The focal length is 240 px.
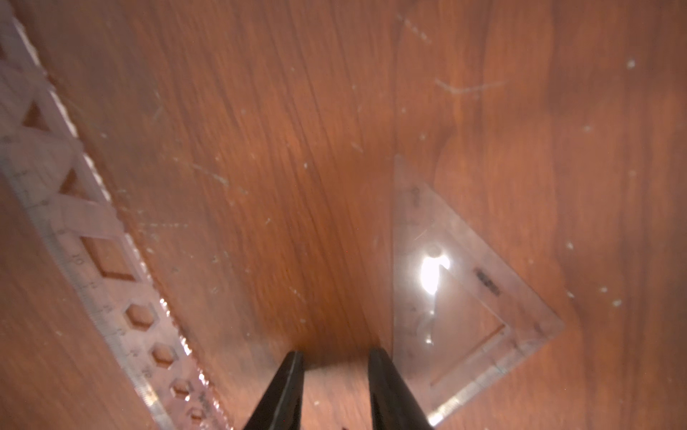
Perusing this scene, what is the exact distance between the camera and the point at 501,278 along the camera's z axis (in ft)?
0.288

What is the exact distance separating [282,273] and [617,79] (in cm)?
11.9

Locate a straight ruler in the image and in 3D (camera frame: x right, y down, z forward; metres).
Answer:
(85, 275), at (-0.101, 0.021, 0.095)

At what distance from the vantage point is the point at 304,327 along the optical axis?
9.7 centimetres

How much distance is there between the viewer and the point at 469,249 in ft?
0.280

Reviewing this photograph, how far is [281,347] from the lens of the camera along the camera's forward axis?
3.94 inches

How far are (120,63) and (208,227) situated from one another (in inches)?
2.13

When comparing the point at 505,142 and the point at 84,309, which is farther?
the point at 84,309

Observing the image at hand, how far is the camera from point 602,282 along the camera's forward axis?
86mm

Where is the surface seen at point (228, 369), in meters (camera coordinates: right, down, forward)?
(-0.048, 0.062, 0.104)

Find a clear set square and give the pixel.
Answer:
(414,283)

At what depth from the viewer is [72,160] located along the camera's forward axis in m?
0.083

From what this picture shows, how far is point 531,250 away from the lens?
8.4cm

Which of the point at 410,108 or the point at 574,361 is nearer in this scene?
the point at 410,108

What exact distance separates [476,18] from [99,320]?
0.558 feet

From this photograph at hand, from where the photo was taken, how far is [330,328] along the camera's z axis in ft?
0.317

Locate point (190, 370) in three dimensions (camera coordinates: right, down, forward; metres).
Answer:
(-0.065, 0.063, 0.105)
